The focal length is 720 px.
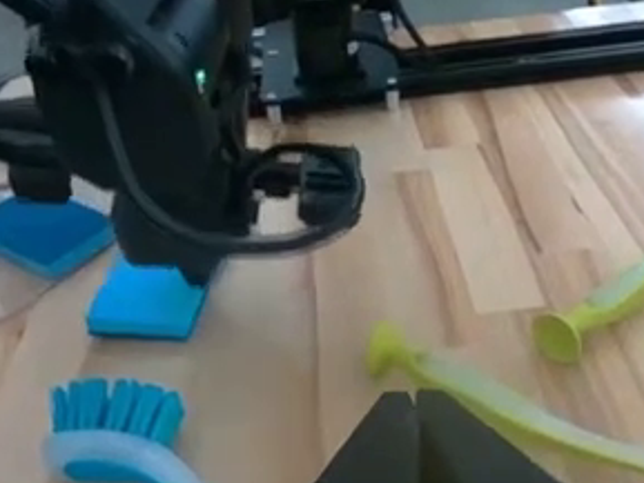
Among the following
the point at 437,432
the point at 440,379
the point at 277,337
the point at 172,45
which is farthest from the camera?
the point at 277,337

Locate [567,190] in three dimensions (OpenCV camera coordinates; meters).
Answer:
(0.176, -0.036, 0.515)

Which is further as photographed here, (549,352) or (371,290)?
(371,290)

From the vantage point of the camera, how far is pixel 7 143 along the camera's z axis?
37.2cm

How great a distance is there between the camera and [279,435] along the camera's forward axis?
14.15 inches

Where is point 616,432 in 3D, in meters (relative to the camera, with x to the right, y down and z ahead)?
(0.141, 0.092, 0.334)

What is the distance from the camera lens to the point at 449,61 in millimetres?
695

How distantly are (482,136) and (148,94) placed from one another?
385mm

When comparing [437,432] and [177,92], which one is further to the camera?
[177,92]

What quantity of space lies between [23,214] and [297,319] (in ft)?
0.809

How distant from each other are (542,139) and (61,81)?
41.9 centimetres

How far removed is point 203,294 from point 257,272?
42 mm

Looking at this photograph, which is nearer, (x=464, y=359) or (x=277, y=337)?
(x=464, y=359)

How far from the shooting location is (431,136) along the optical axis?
0.604 m

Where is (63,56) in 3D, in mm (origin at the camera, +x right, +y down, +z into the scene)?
(-88, -63, 255)

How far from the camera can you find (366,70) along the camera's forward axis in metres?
0.675

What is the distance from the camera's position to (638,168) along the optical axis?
52.6cm

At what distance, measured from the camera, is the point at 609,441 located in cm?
31.0

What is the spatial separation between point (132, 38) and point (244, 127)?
12.0 cm

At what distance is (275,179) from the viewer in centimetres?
38.2

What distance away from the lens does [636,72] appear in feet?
2.169

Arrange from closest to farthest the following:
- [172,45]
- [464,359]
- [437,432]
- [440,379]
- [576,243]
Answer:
1. [437,432]
2. [172,45]
3. [440,379]
4. [464,359]
5. [576,243]

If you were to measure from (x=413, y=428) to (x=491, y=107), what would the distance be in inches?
23.00
